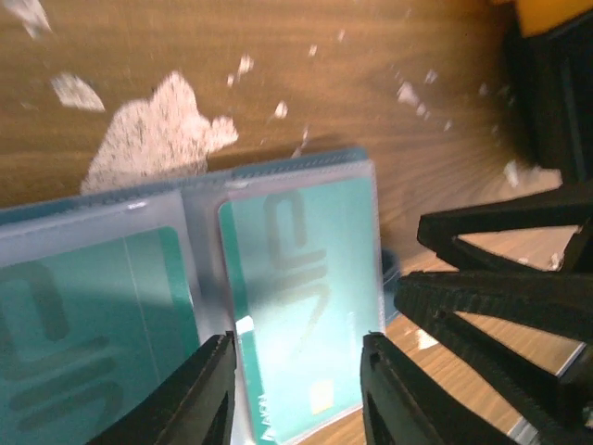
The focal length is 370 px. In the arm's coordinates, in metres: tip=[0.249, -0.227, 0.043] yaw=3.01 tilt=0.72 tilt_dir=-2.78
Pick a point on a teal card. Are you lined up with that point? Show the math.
Teal card: at (301, 255)
Going straight down, the gripper lands at: (261, 334)
Offset right in the image: about 0.014 m
Offset up in the image: about 0.023 m
Image right, in the arm's axes = (cos(yaw), sin(yaw)) = (cos(3.01), sin(3.01)) = (-0.991, 0.131)
Image up, in the arm's axes = (-sin(yaw), cos(yaw)) = (-0.131, -0.991)
Move = offset right * image right + offset up * image up = 0.014 * (-0.991, 0.131) + 0.023 * (-0.131, -0.991) = (-0.017, -0.021) m
New position = tip + move = (0.249, -0.227) + (-0.017, -0.021) = (0.232, -0.248) m
Distance to move = sqrt((-0.017)^2 + (-0.021)^2) = 0.027 m
Lined up (within 0.02 m)? 0.027 >= 0.02, so no
